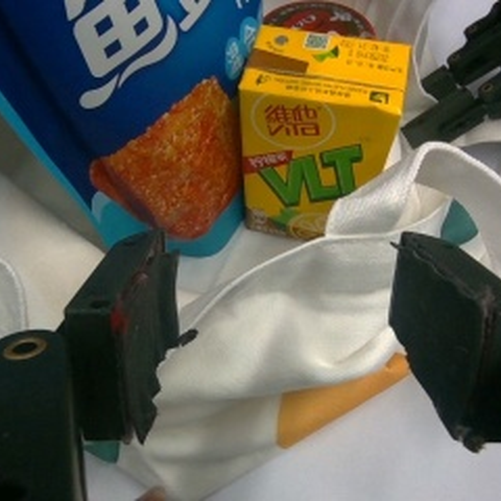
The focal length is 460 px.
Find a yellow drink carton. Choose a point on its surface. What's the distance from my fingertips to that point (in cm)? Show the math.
Where the fingertips would meet: pixel (280, 258), depth ≈ 11.2 cm
Yellow drink carton: pixel (324, 80), depth ≈ 17.4 cm
Ahead = object depth - fingertip depth = 17.4 - 11.2 = 6.2 cm
Right of the fingertips ≈ 2.3 cm
Down from the fingertips ≈ -6.8 cm
Distance = √(ahead² + right² + down²) = √(6.2² + 2.3² + (-6.8)²) = 9.5 cm
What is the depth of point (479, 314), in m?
0.074
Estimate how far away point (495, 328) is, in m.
0.072
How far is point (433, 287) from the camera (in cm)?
8.8
